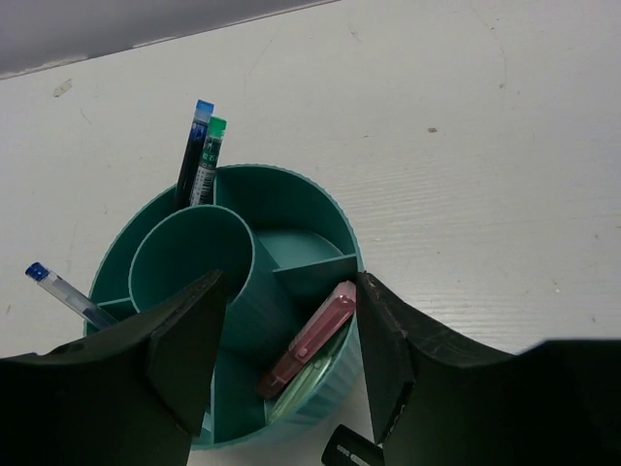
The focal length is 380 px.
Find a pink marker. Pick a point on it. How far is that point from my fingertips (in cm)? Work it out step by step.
Where the fingertips would meet: at (289, 279), depth ≈ 14.9 cm
Pink marker: at (308, 338), depth ≈ 19.5 cm
Forward = object depth - fingertip depth = 19.5 - 14.9 = 4.6 cm
Right of the fingertips ≈ 0.8 cm
Down from the fingertips ≈ 3.5 cm
Straight-line distance = sqrt(forward^2 + right^2 + down^2) = sqrt(4.6^2 + 0.8^2 + 3.5^2) = 5.8 cm
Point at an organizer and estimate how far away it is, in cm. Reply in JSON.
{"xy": [292, 198], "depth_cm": 23.9}
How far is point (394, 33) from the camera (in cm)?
39.3
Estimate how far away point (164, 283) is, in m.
0.193
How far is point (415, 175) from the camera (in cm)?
30.5
